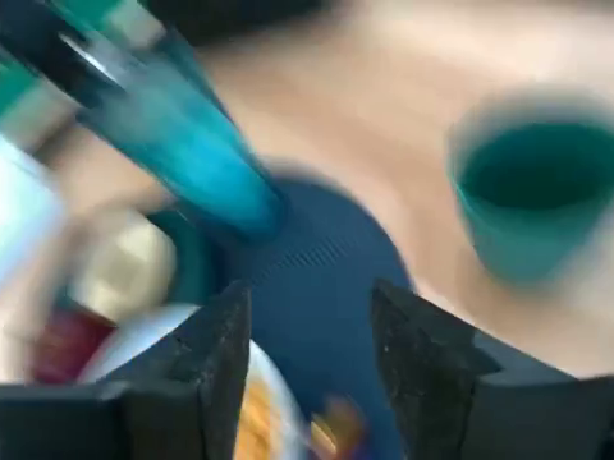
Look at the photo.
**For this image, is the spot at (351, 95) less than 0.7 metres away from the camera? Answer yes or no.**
yes

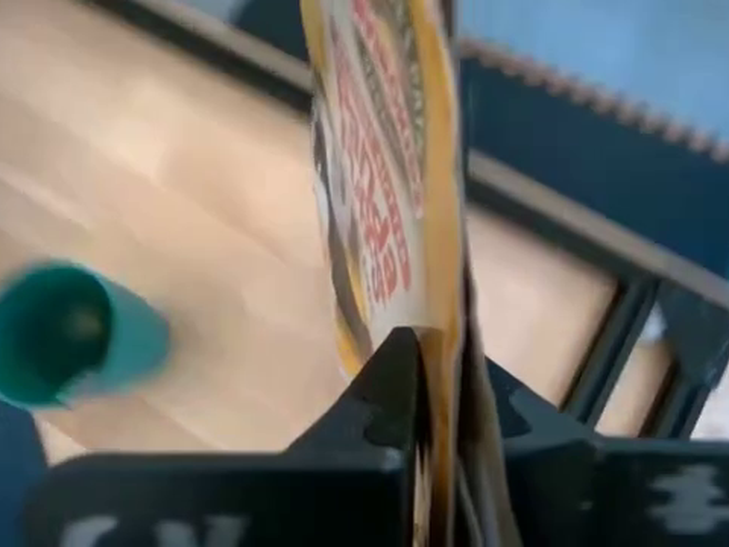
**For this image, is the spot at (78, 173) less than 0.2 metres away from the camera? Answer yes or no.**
no

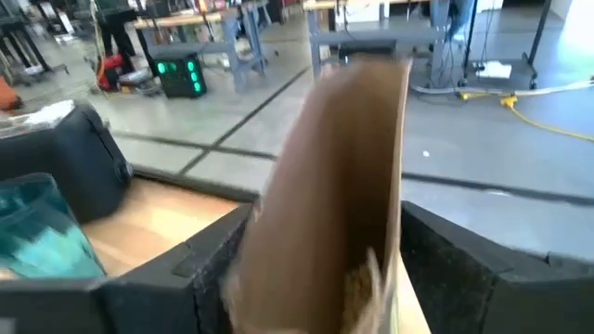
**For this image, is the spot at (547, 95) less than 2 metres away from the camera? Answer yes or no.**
no

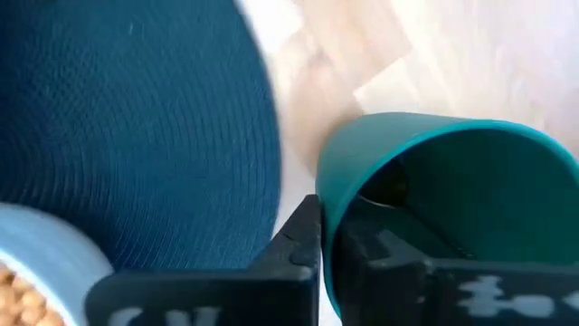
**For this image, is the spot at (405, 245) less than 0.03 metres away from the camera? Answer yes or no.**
no

